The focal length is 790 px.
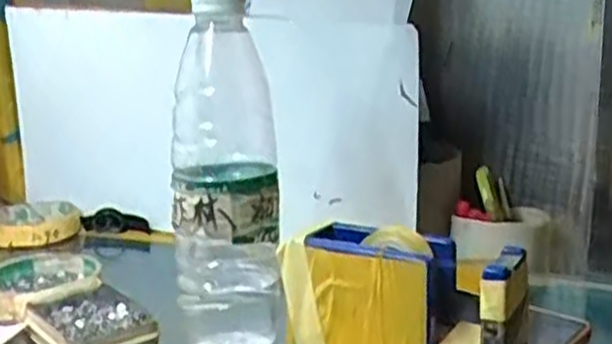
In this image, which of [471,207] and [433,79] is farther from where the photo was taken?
[433,79]

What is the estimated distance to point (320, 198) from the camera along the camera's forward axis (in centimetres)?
68.5

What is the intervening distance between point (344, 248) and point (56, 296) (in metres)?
0.238

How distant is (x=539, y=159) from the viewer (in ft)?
2.606

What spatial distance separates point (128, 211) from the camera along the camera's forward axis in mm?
772

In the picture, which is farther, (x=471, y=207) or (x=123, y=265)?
(x=123, y=265)

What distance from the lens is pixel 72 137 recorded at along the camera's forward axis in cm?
78.9

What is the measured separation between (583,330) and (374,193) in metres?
0.227

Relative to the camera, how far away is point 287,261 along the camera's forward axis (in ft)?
1.511

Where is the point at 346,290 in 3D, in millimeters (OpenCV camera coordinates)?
(23, 66, 443)

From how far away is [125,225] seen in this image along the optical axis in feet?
2.564

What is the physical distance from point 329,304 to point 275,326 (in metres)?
0.067

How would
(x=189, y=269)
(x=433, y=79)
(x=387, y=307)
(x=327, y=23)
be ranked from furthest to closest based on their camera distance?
(x=433, y=79) > (x=327, y=23) > (x=189, y=269) > (x=387, y=307)

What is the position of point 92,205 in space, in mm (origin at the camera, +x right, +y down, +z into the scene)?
(-211, 34, 793)

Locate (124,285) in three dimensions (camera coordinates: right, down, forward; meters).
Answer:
(-0.178, 0.111, 0.783)

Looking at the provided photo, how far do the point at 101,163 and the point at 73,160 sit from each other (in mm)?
40

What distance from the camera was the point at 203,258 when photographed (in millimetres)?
487

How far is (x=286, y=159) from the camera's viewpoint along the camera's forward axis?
68.3 cm

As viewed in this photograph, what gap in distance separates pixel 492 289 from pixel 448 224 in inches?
11.28

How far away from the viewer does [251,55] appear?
486mm

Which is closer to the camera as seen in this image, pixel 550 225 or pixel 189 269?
pixel 189 269

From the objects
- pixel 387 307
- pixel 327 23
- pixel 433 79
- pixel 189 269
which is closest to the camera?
pixel 387 307

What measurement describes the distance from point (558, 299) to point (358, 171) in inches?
7.48
